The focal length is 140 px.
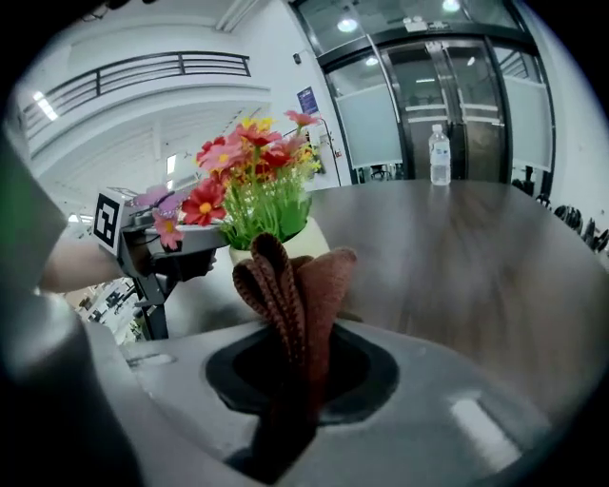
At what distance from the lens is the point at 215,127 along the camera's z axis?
245.1 centimetres

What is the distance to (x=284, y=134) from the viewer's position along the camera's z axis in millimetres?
2215

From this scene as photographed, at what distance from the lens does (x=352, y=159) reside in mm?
2198

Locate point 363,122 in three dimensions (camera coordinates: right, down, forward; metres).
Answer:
(0.877, -1.879, 1.729)

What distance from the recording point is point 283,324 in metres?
0.074

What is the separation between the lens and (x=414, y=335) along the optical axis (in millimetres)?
94

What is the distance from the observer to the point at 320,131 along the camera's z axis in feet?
5.947

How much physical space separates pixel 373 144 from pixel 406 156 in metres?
0.541

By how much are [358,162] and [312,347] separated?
270.1 centimetres

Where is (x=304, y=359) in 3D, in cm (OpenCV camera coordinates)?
(-0.1, 7.0, 7.5)

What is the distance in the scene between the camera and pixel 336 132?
189.2 cm

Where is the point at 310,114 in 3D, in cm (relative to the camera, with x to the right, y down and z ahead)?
(6.3, -202.4, 179.1)

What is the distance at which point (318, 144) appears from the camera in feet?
6.031

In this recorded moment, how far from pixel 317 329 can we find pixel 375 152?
261.1 cm

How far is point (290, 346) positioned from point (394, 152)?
101.33 inches

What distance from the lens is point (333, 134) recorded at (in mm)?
1850
